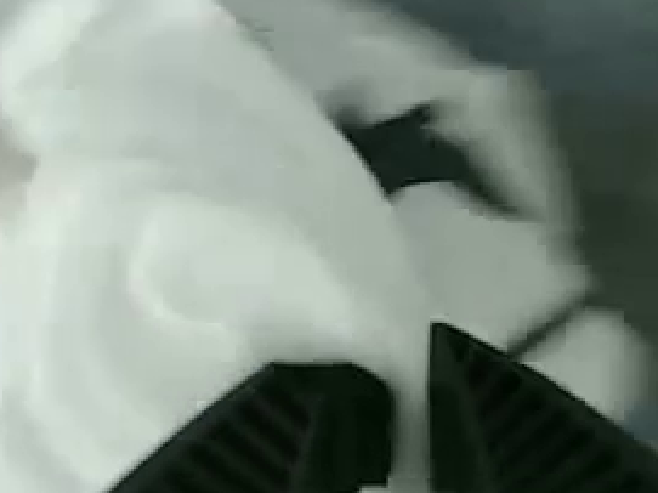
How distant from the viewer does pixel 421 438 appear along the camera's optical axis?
0.133 metres

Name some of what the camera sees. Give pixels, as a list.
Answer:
- crumpled white shirt (59,195)

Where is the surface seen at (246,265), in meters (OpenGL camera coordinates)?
(-0.010, -0.002, -0.135)

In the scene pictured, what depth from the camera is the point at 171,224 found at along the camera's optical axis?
0.137 metres

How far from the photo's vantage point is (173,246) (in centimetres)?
13.8

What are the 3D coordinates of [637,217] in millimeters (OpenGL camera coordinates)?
(66, 6, -230)

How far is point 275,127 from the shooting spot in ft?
0.447

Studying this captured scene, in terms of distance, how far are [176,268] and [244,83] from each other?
24 millimetres

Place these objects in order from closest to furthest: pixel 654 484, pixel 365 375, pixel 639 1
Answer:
pixel 654 484
pixel 365 375
pixel 639 1

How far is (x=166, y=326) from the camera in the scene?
0.140 m

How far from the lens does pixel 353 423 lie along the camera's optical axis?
12.3 cm

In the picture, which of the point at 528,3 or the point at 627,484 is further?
the point at 528,3

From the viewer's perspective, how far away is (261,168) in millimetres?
135

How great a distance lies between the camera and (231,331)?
0.137m

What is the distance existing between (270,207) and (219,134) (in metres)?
0.011

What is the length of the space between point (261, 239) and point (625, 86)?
127 millimetres

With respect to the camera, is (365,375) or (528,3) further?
(528,3)

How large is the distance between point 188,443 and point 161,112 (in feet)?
0.156
